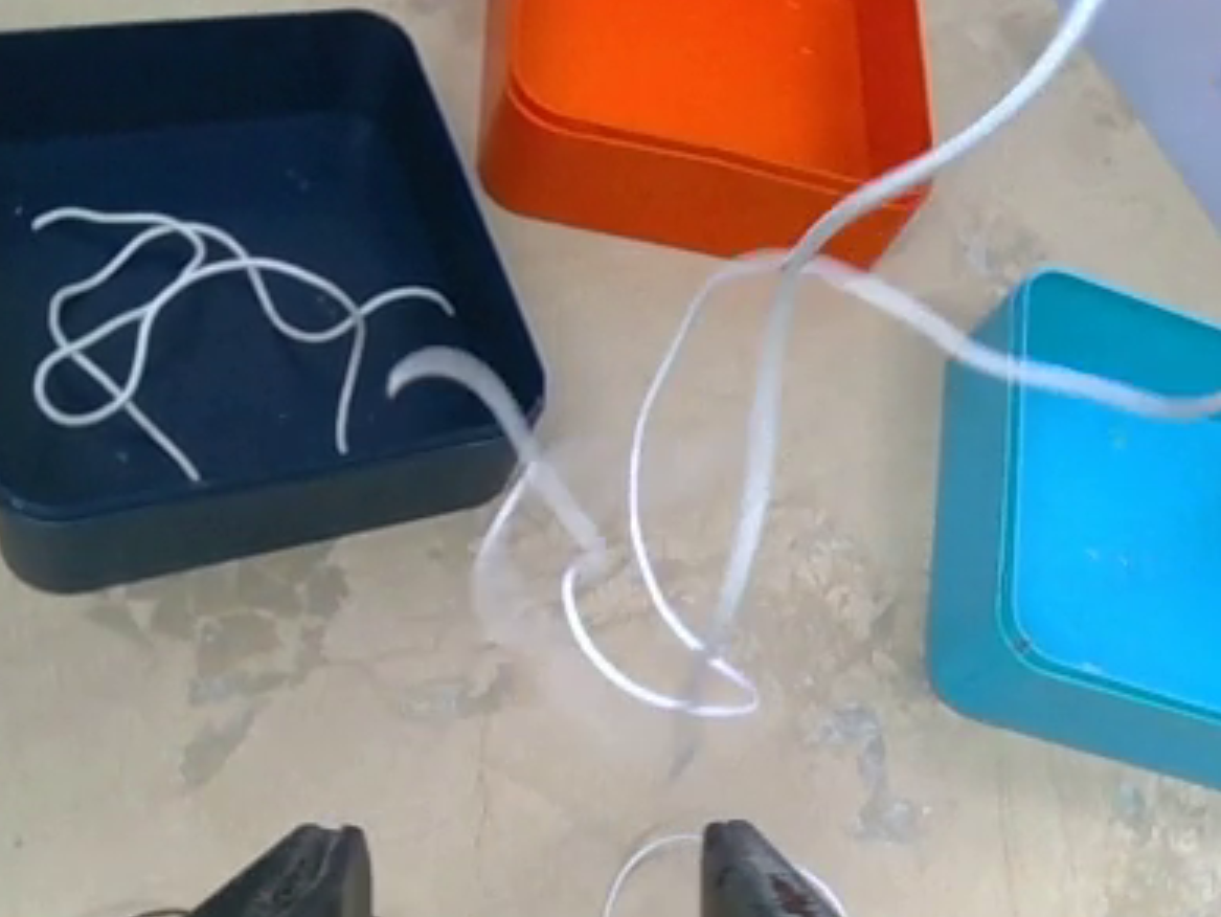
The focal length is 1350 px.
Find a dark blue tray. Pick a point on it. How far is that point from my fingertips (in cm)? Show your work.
Where the fingertips would meet: pixel (529, 854), depth ~ 14.8 cm
Dark blue tray: pixel (252, 124), depth ~ 53.6 cm
Ahead = object depth - fingertip depth = 53.6 - 14.8 = 38.8 cm
Right of the fingertips ~ -13.1 cm
Down from the fingertips ~ -22.5 cm
Total distance = sqrt(ahead**2 + right**2 + down**2) = sqrt(38.8**2 + (-13.1)**2 + (-22.5)**2) = 46.7 cm
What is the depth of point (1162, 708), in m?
0.500
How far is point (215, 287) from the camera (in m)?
0.504
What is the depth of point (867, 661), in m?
0.530
